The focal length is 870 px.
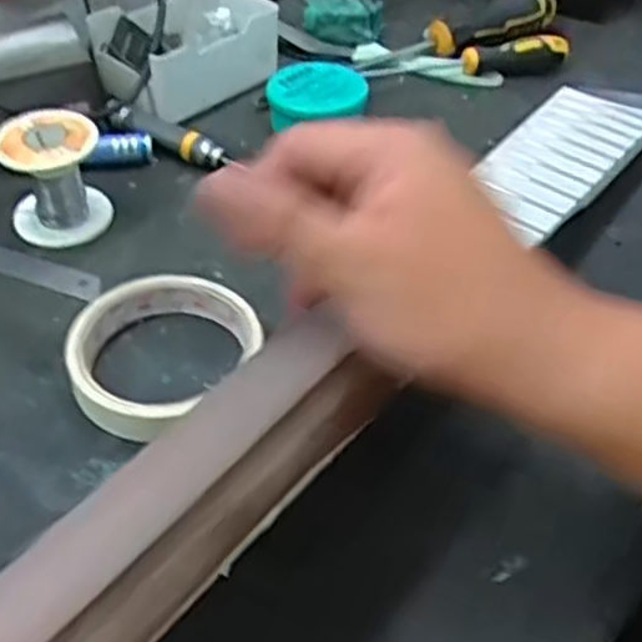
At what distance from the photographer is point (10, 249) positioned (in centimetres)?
47.7

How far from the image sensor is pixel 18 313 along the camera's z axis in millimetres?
447

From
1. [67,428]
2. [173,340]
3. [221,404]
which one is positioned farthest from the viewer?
[173,340]

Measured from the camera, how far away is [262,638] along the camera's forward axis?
326 mm

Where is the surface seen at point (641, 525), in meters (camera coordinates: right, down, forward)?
(0.132, 0.084, 0.362)

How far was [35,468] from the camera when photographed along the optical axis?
0.375m

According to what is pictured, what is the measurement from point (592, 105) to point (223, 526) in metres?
0.394

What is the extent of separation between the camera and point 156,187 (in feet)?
1.718

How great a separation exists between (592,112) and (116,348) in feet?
1.073

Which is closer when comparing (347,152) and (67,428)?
(347,152)

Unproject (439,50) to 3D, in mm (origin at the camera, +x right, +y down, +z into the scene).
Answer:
(85, -194, 622)

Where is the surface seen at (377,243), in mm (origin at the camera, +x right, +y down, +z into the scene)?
(19, -26, 293)

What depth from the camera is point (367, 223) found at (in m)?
0.294

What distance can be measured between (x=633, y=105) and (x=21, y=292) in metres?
0.399

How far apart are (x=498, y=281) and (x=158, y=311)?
0.206 m

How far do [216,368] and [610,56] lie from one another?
449 millimetres

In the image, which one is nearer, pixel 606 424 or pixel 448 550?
pixel 606 424

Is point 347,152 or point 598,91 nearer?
point 347,152

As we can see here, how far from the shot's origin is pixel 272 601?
332mm

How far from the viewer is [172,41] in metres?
0.560

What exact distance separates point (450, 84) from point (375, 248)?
356 mm

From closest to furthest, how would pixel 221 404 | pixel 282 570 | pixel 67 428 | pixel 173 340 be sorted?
pixel 221 404
pixel 282 570
pixel 67 428
pixel 173 340

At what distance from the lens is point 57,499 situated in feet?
1.209
